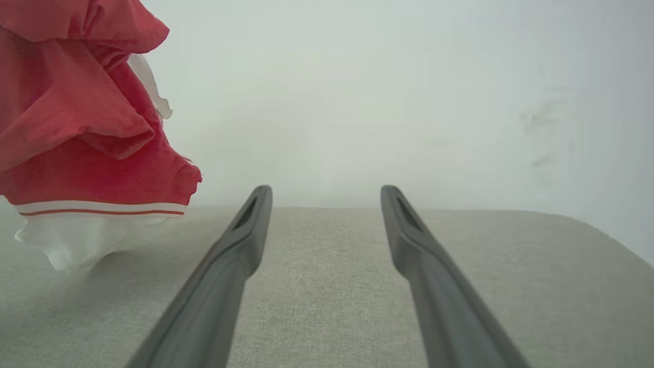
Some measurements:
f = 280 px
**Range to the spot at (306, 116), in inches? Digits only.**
22.5

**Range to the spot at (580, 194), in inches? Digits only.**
22.6

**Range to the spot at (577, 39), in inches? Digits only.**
18.2

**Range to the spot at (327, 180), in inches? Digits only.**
24.6

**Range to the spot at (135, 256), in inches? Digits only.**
13.7

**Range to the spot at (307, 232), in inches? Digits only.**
15.1

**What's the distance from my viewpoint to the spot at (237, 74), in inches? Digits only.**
21.8

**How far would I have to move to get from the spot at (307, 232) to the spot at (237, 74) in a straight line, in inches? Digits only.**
14.9

